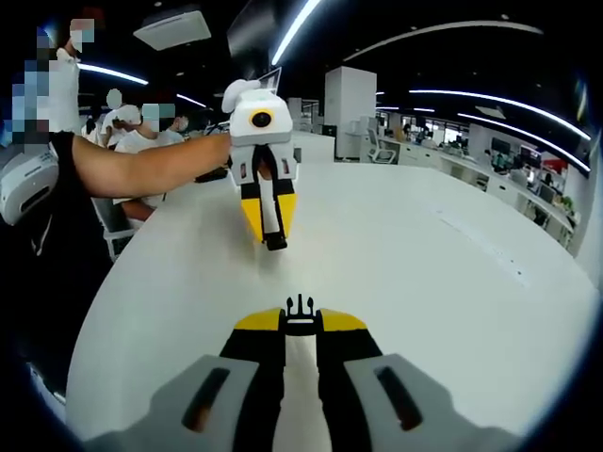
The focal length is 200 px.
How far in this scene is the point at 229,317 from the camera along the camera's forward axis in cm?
14.9

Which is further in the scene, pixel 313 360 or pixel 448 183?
pixel 448 183

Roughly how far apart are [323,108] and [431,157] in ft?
12.98

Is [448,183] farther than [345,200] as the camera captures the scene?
Yes

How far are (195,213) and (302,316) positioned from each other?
300 millimetres

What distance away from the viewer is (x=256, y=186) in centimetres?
21.7

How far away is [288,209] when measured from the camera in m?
0.21

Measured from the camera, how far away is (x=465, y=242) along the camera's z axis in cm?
24.7

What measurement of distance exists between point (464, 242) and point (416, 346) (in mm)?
234

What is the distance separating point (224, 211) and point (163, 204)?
18.0 cm

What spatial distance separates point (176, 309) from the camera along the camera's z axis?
14.7 cm

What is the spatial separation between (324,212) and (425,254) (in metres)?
0.18

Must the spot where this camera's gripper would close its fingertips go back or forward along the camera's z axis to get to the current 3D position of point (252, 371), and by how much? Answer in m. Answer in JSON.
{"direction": "back", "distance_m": 0.078}

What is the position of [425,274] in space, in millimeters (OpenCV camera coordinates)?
(147, 60, 193)

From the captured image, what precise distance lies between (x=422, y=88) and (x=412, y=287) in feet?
18.05

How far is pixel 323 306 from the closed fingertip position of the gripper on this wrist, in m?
0.04

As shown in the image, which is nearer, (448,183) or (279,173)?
(279,173)

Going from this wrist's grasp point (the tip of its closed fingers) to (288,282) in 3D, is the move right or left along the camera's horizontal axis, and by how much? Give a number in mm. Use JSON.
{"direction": "left", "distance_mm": 23}

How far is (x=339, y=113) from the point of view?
13.527 ft

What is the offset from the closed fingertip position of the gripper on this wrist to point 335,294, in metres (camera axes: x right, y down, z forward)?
(0.022, 0.012, 0.050)

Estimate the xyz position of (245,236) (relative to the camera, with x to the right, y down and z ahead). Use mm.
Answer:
(-76, 19, 265)

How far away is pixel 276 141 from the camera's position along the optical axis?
23.6 centimetres

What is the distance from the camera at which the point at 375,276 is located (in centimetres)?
19.7

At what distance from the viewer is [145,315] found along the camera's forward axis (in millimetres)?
131

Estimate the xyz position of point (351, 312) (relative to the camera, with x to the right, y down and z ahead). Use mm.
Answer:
(45, 78, 157)

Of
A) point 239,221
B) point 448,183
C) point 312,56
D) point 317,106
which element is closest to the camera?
point 239,221

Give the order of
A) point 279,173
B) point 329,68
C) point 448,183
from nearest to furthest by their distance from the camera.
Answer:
1. point 279,173
2. point 448,183
3. point 329,68
